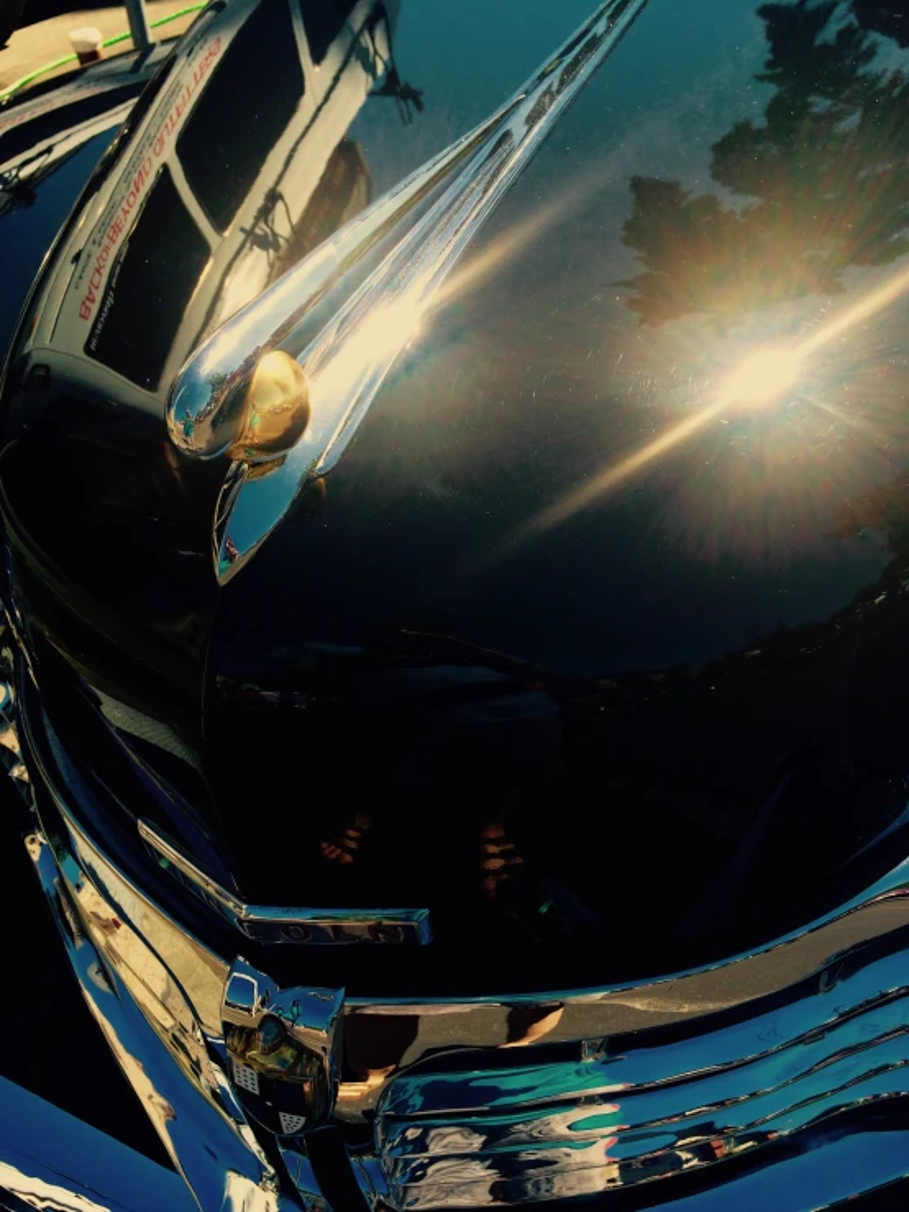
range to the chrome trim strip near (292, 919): 1133 mm
